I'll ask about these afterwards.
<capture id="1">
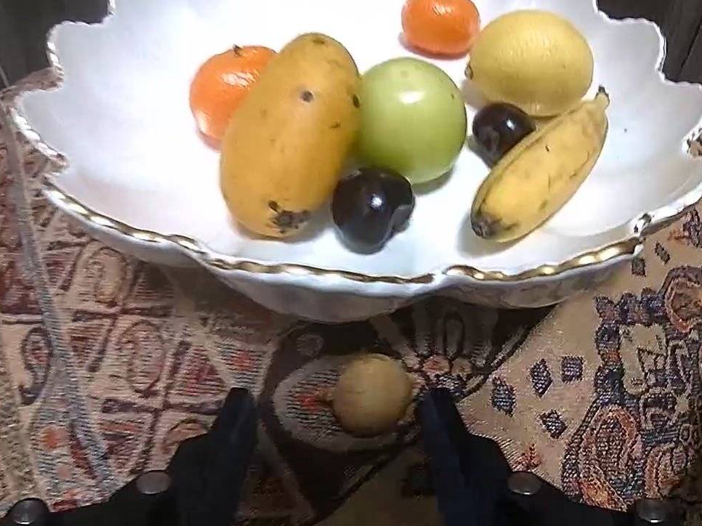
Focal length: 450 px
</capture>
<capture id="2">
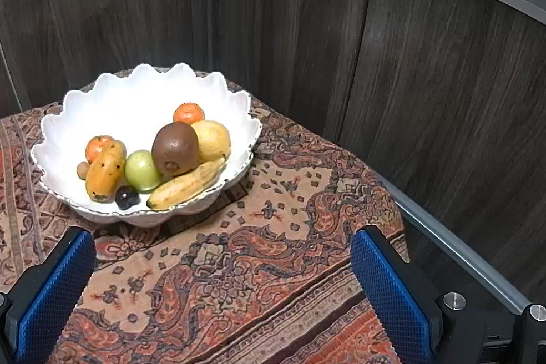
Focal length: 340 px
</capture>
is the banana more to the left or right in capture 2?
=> left
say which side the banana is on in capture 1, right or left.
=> right
